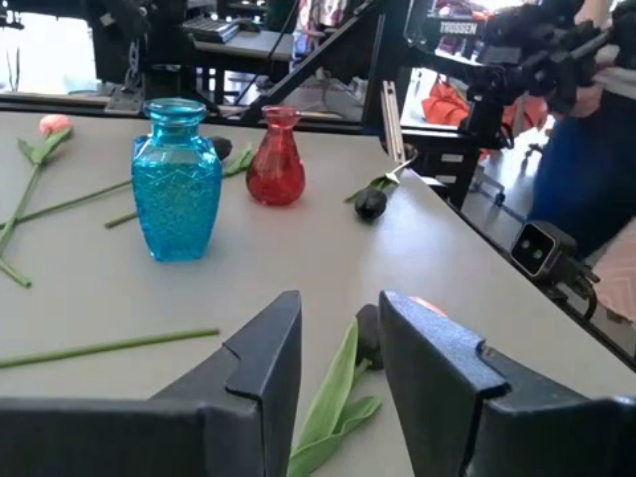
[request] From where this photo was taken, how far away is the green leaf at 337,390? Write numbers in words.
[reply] Twenty-five centimetres.
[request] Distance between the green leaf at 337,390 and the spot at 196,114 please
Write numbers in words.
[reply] Twenty-two centimetres.
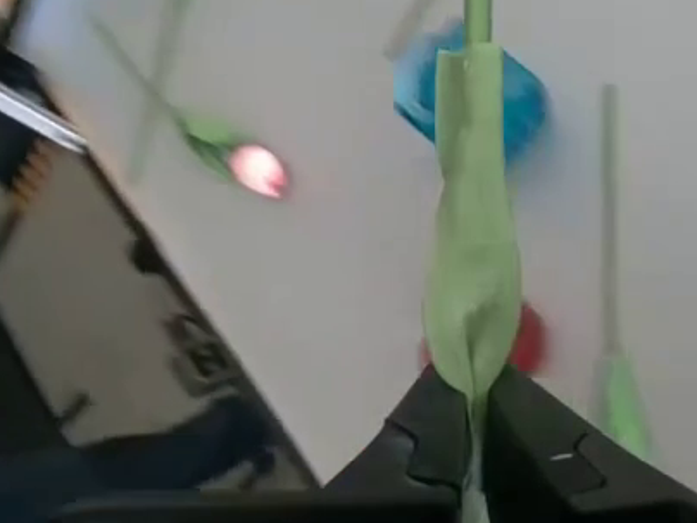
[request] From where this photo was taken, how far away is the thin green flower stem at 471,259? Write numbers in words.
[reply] Nine centimetres.
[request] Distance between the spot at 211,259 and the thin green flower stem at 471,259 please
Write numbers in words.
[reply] Forty-nine centimetres.
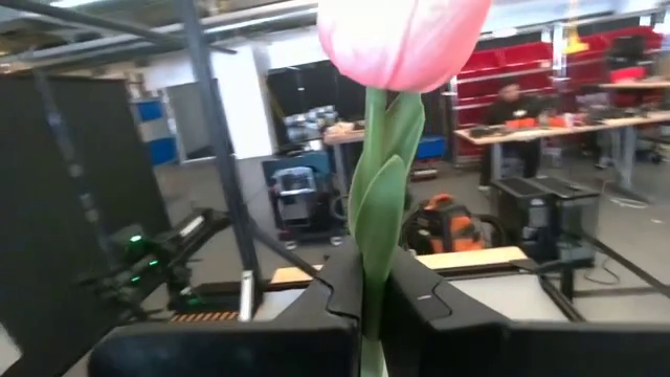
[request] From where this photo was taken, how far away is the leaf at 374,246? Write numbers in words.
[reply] Nine centimetres.
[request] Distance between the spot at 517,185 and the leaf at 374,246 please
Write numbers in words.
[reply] Two hundred sixty-nine centimetres.
